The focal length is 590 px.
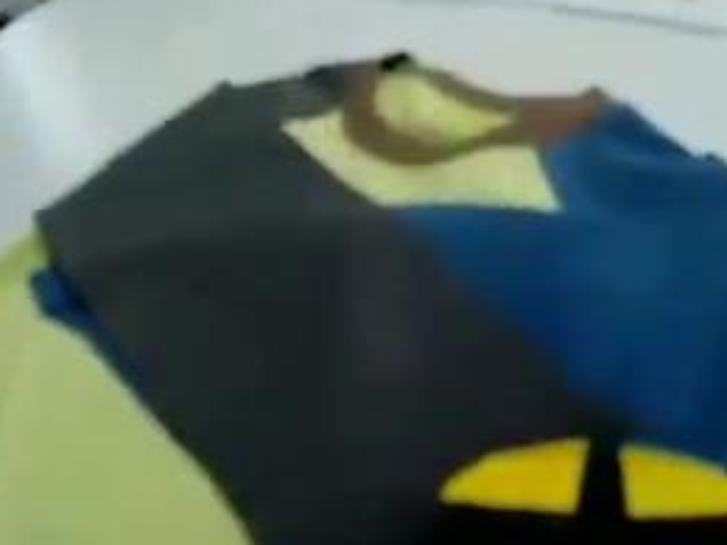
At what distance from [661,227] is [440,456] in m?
0.09

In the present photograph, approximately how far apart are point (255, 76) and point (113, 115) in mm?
133

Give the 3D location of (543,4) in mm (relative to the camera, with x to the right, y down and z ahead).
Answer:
(99, -158, 307)

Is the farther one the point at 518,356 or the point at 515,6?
the point at 515,6

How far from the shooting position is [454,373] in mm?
148

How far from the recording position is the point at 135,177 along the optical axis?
0.973 ft

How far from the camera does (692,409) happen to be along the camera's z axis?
0.12 m

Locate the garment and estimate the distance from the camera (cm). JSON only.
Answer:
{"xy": [429, 289], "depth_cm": 17.1}

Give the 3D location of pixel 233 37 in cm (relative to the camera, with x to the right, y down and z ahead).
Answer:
(-11.6, -17.7, 44.3)

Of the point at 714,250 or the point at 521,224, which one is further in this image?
the point at 521,224

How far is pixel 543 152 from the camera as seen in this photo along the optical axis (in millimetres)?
204

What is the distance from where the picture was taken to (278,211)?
8.93 inches

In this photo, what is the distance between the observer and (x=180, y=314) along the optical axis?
0.20 meters

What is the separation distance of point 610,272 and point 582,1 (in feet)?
0.72

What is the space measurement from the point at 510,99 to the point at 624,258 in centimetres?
11.2

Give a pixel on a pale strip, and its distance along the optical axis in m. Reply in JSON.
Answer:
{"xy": [569, 6], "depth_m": 0.294}

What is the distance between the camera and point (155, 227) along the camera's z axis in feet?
0.82

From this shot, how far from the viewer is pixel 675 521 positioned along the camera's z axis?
7.8 centimetres

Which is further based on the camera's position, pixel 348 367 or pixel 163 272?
pixel 163 272
